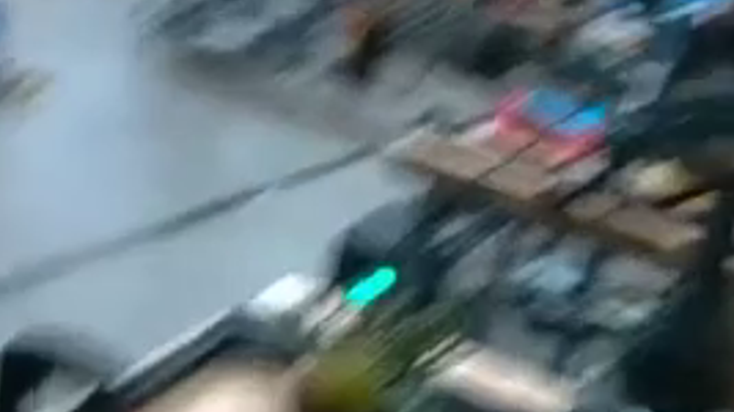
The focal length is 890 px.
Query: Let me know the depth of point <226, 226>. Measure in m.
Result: 3.51 m or so.
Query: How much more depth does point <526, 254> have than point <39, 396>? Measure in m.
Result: by 2.03 m
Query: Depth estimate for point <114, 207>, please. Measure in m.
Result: Roughly 3.43 m.
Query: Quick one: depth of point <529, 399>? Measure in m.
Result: I'd estimate 0.79 m.
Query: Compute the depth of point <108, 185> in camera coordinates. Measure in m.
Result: 3.62 m or so.
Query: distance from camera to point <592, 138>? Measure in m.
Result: That's 2.07 m.
